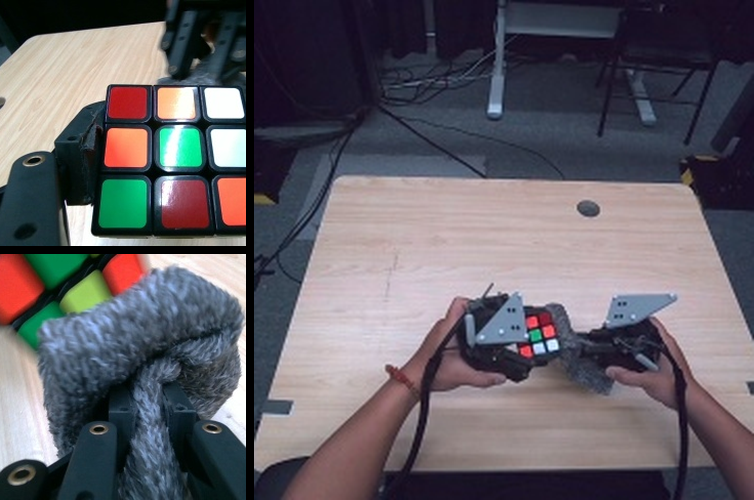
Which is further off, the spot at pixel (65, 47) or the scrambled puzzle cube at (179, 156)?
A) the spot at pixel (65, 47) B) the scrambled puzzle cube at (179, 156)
A)

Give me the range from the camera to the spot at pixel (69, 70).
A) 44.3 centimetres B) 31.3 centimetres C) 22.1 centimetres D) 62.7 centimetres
A)

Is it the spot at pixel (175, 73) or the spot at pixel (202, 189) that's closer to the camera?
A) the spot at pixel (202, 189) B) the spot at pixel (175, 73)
A)

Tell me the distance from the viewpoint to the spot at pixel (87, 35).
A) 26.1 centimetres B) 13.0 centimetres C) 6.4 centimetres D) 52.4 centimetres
D)

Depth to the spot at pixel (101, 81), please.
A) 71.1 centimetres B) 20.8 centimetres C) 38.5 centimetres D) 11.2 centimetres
C)

